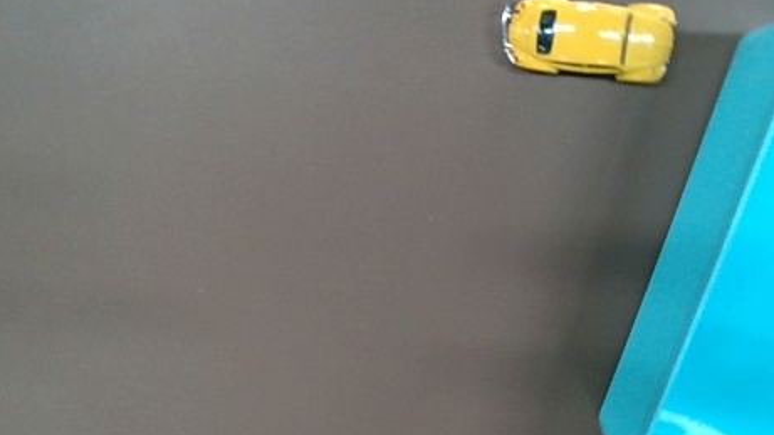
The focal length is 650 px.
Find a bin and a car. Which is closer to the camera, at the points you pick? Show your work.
Bin: at (702, 296), depth ≈ 36.2 cm
Car: at (588, 36), depth ≈ 41.1 cm
Compare the depths: 36.2 < 41.1
Answer: bin
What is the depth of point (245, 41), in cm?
43.8
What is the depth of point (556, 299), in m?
0.49
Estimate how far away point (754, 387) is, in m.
0.50
